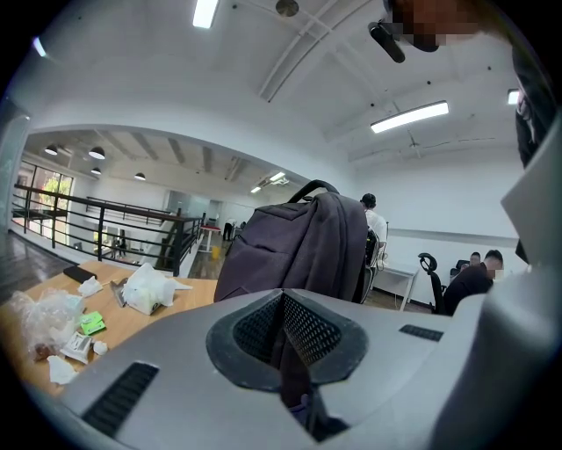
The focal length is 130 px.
Q1. i need the depth for the spot at column 299, row 241
Measure in metres. No need to be exact. Tell me briefly.
A1. Maybe 0.2 m.

Q2. What's the z-distance of the spot at column 298, row 120 from the camera? Measure in metres. No need to be exact. Tell me briefly.
A2. Looks like 2.3 m.

Q3. how far is it the spot at column 299, row 241 to the spot at column 276, row 187
Measure in metres. No need to be exact. Tell me briefly.
A3. Looks like 5.1 m.

